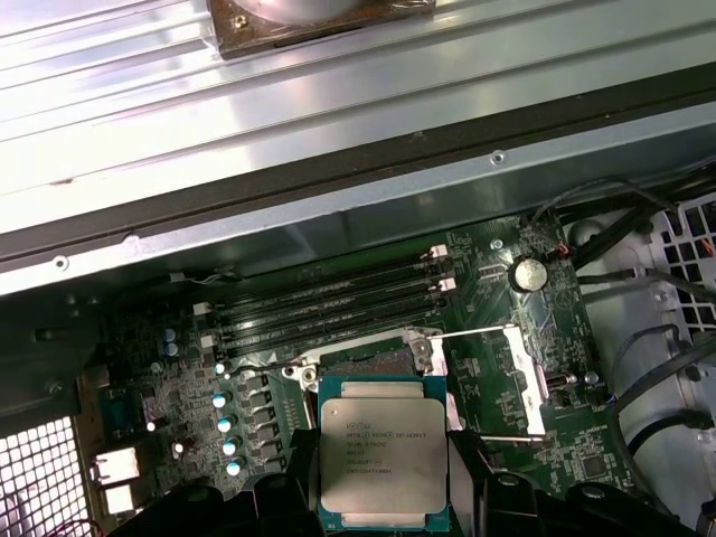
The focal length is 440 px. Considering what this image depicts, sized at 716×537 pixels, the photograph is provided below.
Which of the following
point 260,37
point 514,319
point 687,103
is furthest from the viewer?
point 260,37

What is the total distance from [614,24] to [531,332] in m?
0.221

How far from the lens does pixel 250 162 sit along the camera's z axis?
301 millimetres

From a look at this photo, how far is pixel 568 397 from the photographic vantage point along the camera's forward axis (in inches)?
10.55

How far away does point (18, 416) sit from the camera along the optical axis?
0.208 m

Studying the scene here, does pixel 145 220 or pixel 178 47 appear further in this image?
pixel 178 47

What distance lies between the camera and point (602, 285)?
0.963ft

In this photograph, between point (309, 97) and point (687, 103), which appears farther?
point (309, 97)

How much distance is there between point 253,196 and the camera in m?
0.135

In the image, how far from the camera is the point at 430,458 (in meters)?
0.148

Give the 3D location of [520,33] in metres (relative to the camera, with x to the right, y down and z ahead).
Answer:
(0.112, -0.166, 0.303)

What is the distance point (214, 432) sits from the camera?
0.901 ft

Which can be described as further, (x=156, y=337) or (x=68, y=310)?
(x=156, y=337)

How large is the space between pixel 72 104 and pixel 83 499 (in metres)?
0.257

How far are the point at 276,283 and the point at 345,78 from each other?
0.148 metres

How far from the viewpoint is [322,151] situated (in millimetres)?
300

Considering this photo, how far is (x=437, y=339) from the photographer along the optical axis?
0.267 m

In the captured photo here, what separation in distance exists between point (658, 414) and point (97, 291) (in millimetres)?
339

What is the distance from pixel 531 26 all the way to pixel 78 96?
32.1 centimetres

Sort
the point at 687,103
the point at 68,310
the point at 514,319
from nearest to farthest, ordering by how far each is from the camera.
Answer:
the point at 687,103 < the point at 68,310 < the point at 514,319

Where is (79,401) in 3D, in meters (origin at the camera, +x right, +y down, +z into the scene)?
(-0.158, 0.072, 0.248)

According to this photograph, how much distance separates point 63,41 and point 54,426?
26.4 cm

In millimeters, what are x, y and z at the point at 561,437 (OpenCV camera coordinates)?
(125, 101, 270)
